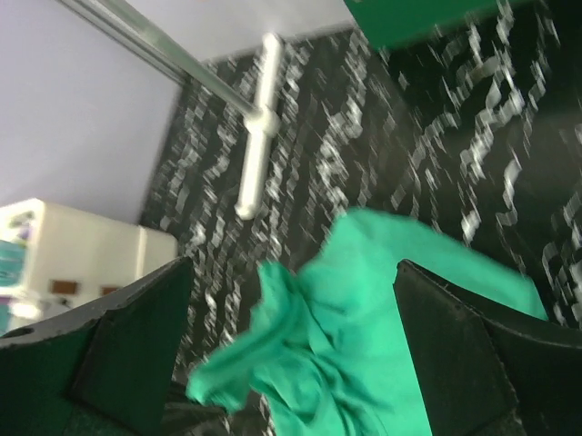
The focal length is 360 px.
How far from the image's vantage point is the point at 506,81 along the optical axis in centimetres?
43.8

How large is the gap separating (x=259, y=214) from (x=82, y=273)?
0.984 feet

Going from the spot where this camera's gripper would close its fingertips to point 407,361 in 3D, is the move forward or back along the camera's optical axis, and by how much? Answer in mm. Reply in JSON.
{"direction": "forward", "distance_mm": 235}

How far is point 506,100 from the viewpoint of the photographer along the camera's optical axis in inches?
17.02

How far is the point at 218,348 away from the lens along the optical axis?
589mm

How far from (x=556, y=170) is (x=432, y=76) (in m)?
0.21

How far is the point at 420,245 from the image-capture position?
0.40m

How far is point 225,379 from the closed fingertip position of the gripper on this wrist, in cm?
22.1

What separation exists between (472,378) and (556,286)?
35.3 centimetres

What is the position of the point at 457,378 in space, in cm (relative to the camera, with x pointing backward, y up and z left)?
(-9.2, -4.1, -4.3)

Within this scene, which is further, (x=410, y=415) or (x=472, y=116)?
(x=472, y=116)

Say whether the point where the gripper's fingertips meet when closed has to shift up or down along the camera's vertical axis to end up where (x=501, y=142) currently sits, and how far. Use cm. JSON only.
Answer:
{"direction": "up", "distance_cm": 11.5}

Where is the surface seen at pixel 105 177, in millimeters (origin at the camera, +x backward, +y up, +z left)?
(-798, 100, 428)

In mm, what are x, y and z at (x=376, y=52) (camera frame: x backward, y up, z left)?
(-566, 272, -130)

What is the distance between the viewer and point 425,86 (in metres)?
0.50

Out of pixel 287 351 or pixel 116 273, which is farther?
pixel 116 273

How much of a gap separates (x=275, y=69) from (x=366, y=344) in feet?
1.73

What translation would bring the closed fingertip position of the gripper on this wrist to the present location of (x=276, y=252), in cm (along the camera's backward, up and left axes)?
(-42.4, -2.9, 2.7)

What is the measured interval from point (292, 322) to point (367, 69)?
407mm

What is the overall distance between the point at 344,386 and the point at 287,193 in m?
0.31

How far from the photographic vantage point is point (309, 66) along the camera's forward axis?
644 mm

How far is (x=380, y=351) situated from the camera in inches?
15.67

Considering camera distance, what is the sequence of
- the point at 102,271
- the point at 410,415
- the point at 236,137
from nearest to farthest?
the point at 410,415 → the point at 102,271 → the point at 236,137

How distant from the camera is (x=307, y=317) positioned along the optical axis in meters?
0.46

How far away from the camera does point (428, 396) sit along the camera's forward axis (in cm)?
11.2

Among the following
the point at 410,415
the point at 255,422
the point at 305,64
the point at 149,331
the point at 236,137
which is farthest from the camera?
the point at 236,137

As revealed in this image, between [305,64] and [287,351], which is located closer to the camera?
[287,351]
